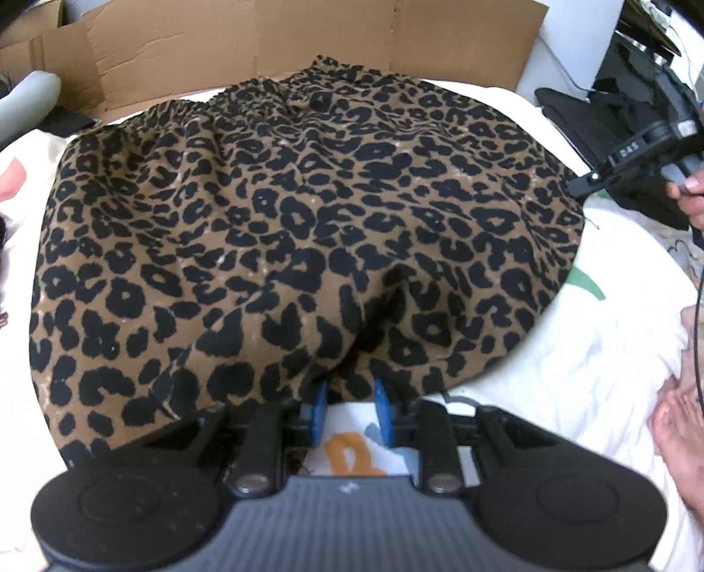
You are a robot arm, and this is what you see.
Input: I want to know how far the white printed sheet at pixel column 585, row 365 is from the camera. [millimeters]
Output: Measured from the camera, the white printed sheet at pixel column 585, row 365 is 168 mm away.
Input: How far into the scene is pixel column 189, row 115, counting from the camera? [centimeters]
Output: Seen from the camera, pixel column 189, row 115 lies at a depth of 25.9 cm.
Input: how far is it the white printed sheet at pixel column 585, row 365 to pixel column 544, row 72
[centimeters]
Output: The real-world distance between the white printed sheet at pixel column 585, row 365 and pixel column 544, row 72 is approximately 52.9 cm.
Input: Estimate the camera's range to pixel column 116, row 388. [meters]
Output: Along the camera's viewing axis, pixel column 116, row 388 is 0.116 m out.
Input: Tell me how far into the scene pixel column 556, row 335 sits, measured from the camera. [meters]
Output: Pixel column 556, row 335 lies at roughly 0.179 m from the camera.
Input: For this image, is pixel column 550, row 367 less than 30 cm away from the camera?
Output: yep
